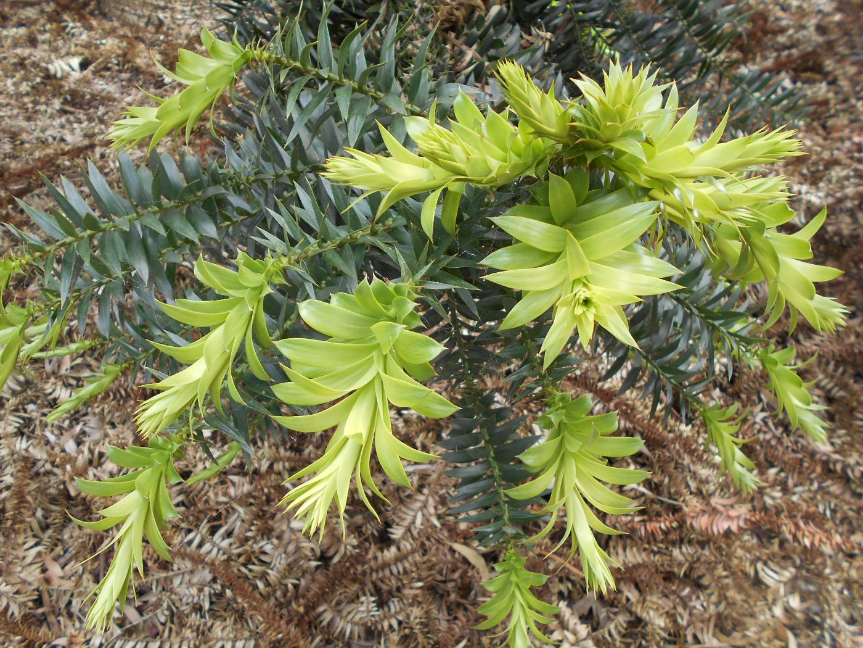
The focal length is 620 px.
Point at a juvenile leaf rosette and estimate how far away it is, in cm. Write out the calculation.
Location: (362, 390)
Endpoints: (321, 532), (383, 282)
Apparent size = √((383 - 321)² + (532 - 282)²) = 258 px
Actual size ≈ 15.0 cm
Depth = focal length · actual size / apparent size = 620 · 15.0 / 258 = 36.0 cm
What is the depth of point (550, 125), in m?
0.361
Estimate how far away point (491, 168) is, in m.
0.368
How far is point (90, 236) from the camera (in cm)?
49.0
